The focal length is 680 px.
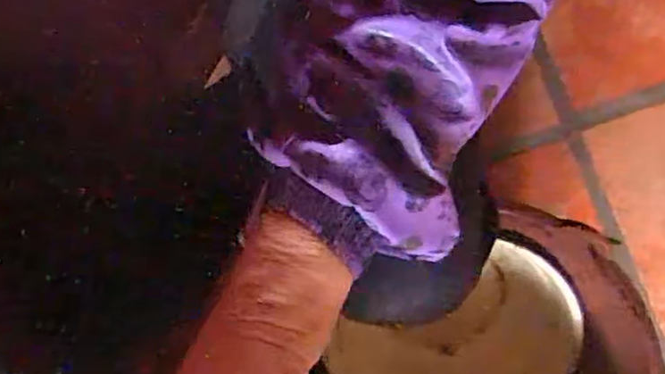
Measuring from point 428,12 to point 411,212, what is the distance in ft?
0.285

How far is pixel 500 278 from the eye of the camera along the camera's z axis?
0.782 meters

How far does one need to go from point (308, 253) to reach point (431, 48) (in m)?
0.104

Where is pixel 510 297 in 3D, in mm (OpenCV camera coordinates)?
(199, 120, 766)

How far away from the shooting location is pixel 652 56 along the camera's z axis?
0.868 meters

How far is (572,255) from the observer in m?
0.607

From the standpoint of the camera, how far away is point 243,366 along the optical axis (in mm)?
274

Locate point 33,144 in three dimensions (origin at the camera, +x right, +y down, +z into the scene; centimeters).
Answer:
(-16.7, -2.5, 38.1)

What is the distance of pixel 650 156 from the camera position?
35.00 inches

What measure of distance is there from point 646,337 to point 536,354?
154 millimetres

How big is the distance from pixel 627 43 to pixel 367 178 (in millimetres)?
734

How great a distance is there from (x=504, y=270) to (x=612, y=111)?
0.278 metres

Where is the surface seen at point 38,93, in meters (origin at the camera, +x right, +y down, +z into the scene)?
(-0.166, -0.054, 0.383)

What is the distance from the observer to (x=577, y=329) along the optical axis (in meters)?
0.649

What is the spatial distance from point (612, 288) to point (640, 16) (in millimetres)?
457

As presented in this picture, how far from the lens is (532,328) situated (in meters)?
0.722

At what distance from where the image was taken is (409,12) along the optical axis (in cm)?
28.9

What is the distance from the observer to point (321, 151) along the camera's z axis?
0.928 feet
